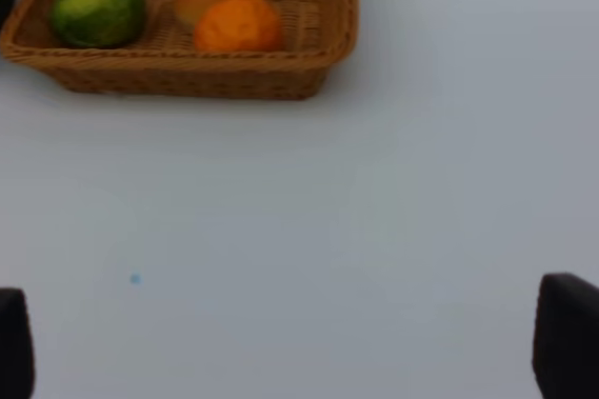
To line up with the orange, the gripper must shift left.
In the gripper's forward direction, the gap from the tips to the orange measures 406mm.
